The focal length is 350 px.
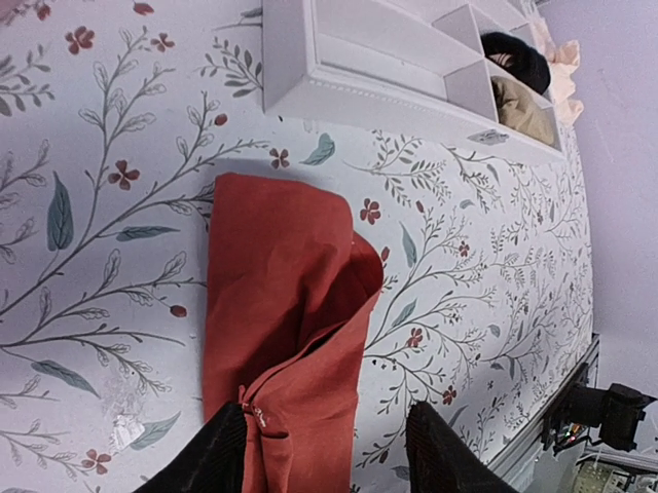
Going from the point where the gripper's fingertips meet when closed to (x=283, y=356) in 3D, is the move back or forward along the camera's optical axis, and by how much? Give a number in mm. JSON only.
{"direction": "forward", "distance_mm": 76}

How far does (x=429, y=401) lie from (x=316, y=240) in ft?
0.559

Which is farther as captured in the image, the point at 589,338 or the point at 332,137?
the point at 589,338

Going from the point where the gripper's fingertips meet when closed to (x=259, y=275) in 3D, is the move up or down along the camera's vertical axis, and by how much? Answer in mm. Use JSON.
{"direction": "up", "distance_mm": 36}

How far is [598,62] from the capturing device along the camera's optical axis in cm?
48.4

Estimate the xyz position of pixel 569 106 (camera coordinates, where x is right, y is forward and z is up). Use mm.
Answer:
(369, 417, 205)

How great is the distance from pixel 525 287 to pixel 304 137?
0.294m

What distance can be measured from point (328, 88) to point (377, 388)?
184 mm

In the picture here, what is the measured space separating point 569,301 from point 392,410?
37.9cm

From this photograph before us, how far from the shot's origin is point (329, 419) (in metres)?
0.177

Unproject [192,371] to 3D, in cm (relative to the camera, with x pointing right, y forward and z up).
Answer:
(-6.5, 15.5, -6.3)

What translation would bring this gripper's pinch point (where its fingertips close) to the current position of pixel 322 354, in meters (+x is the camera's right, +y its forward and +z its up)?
(-0.002, 0.068, -0.002)

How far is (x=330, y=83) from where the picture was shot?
0.152 m

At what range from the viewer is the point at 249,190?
6.12 inches

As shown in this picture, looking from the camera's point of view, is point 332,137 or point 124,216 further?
point 332,137

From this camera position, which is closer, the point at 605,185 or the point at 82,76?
the point at 82,76

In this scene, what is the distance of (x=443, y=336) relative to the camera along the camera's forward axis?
0.840ft

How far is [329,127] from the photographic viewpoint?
0.207 m

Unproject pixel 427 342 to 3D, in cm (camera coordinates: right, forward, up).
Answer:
(7.5, 24.4, -7.5)

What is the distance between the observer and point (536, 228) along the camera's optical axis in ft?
1.193

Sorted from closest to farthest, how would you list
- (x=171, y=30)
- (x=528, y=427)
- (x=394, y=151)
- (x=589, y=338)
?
1. (x=171, y=30)
2. (x=394, y=151)
3. (x=528, y=427)
4. (x=589, y=338)

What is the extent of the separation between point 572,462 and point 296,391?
72.8cm

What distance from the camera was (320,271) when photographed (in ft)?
0.565

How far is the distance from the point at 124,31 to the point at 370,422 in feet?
0.911

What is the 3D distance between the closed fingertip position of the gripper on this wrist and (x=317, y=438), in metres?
0.097

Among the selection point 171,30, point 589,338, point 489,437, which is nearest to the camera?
point 171,30

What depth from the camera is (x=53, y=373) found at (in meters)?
0.117
